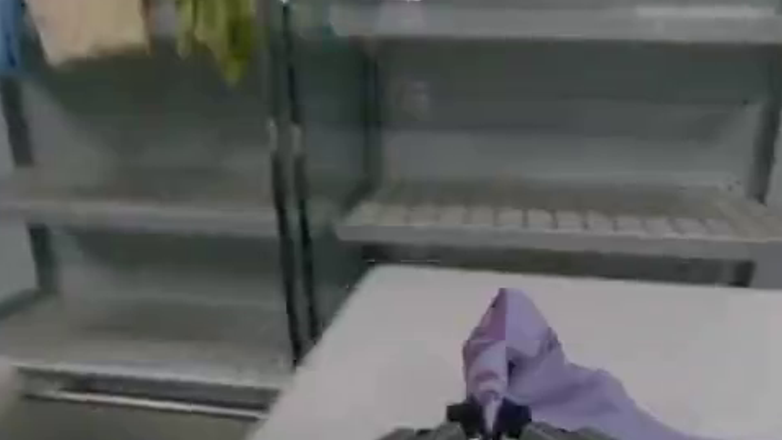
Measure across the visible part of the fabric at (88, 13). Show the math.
Actual size ≈ 19.8 cm
Edges: (35, 20), (143, 6)
Size in pixels = √((143 − 35)² + (20 − 6)²) = 109 px
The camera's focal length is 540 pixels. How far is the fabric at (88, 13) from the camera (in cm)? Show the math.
Distance = focal length × actual size ÷ size in pixels = 540 × 19.8 ÷ 109 = 98.1 cm
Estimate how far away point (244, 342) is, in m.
1.33
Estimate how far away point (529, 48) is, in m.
1.23
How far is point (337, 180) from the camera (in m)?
1.08
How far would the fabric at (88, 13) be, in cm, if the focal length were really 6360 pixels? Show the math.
Distance = focal length × actual size ÷ size in pixels = 6360 × 19.8 ÷ 109 = 1155.3 cm
